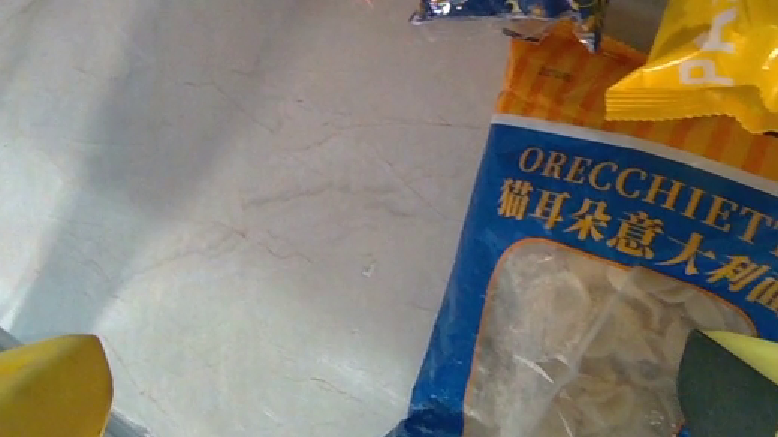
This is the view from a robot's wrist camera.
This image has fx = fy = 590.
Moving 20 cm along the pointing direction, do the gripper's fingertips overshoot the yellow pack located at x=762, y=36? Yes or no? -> yes
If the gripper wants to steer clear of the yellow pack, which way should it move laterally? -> left
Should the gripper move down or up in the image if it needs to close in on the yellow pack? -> up
